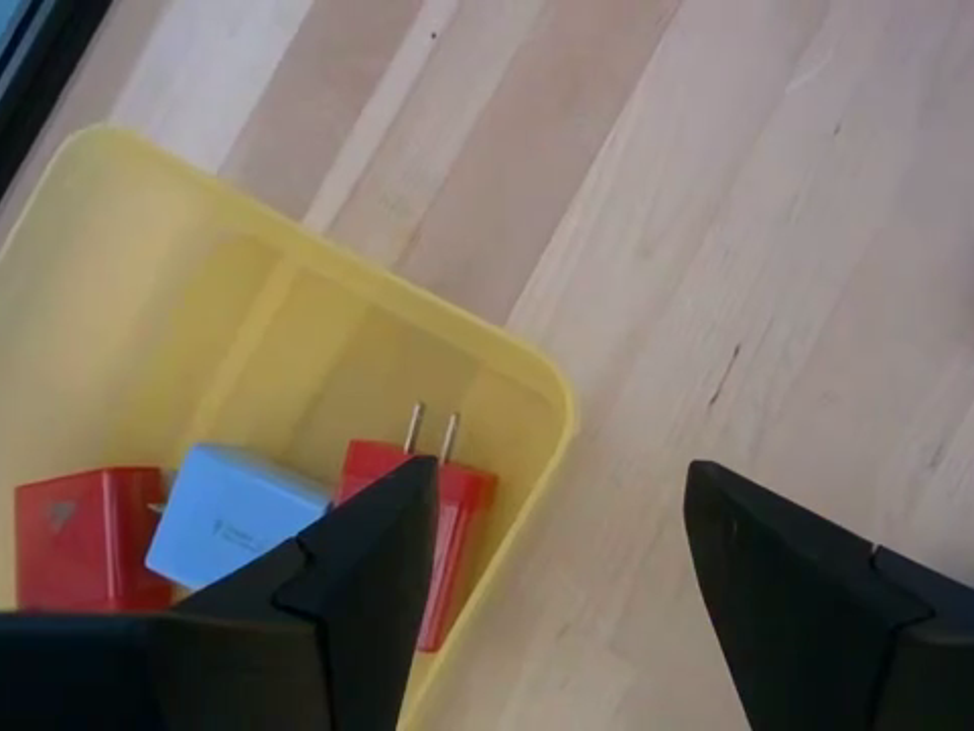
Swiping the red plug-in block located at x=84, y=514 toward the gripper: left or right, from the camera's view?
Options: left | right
right

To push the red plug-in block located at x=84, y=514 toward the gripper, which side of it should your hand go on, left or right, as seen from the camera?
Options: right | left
left

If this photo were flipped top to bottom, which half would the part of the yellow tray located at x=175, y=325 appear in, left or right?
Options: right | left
left

